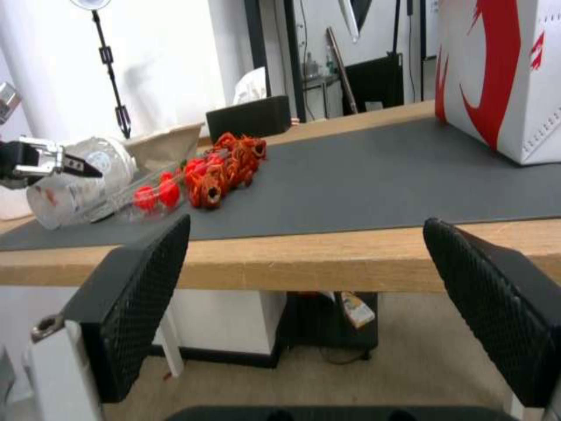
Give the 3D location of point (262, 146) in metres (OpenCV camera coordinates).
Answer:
(-0.037, -0.094, 0.555)

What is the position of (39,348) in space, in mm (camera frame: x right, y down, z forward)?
(-53, 23, 62)

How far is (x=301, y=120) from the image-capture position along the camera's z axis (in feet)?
5.04

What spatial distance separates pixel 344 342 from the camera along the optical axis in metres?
1.16

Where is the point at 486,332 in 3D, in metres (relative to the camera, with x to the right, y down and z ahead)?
(0.063, 0.028, 0.086)

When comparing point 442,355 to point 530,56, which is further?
point 442,355

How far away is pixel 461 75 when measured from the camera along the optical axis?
363mm

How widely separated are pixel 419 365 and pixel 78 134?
4.978 feet

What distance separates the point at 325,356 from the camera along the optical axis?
119.3 cm

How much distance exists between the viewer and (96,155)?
0.49m

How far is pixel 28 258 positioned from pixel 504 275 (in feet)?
1.58

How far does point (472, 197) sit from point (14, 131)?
4.974 ft

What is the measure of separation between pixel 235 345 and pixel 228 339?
1.40 inches

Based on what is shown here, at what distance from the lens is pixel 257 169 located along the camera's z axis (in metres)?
0.48

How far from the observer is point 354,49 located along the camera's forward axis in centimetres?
261.9

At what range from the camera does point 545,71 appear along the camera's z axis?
9.54 inches

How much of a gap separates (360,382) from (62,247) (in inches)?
39.74

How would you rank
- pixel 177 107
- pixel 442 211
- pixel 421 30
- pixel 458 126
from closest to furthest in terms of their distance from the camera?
pixel 442 211
pixel 458 126
pixel 177 107
pixel 421 30

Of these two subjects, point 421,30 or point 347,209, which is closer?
point 347,209

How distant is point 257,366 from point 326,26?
91.82 inches

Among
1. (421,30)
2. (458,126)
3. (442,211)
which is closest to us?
(442,211)

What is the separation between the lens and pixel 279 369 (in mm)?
1184

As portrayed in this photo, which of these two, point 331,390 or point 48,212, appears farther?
point 331,390
